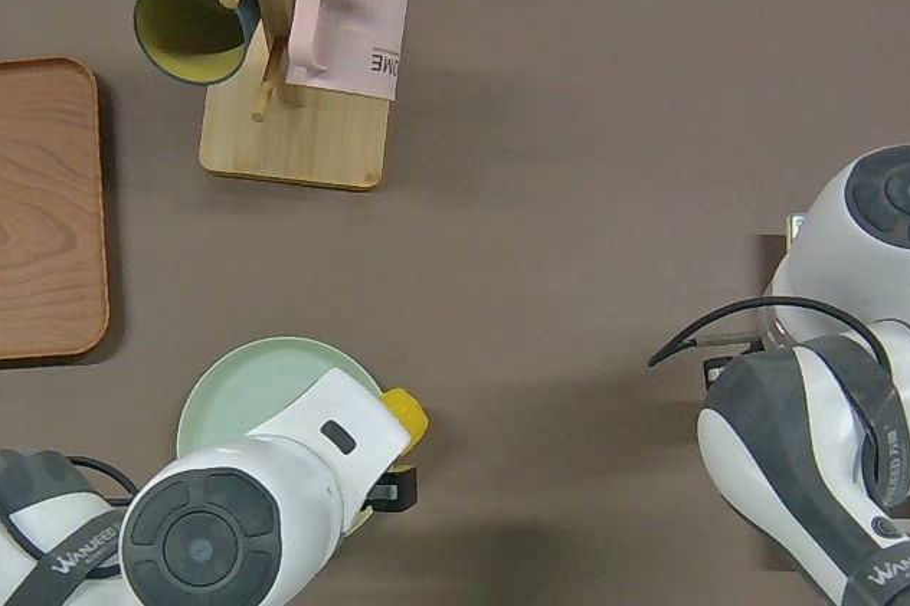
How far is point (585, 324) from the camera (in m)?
0.86
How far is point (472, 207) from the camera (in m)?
0.87
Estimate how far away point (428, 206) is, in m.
0.87
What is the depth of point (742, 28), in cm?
88.4
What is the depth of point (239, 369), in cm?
85.3
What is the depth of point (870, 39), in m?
0.88
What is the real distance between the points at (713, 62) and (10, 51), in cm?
63.0
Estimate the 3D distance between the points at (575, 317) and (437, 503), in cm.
20.2
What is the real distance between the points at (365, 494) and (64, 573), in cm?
17.4
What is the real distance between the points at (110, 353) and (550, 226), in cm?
40.4
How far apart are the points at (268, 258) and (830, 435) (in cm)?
51.1
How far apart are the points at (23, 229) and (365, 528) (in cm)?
39.5
